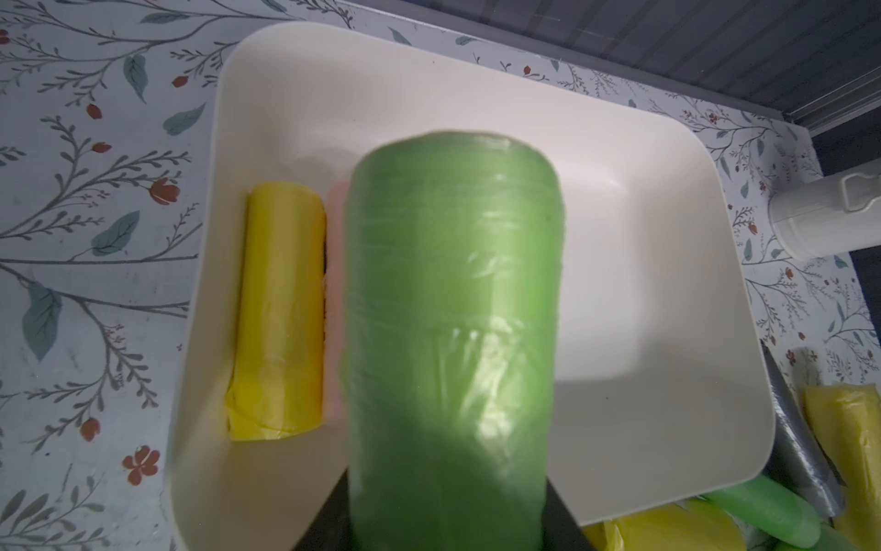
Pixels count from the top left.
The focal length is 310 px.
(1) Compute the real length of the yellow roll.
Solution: About 5.0 inches, I think.
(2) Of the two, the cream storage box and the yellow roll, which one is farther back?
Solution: Probably the cream storage box.
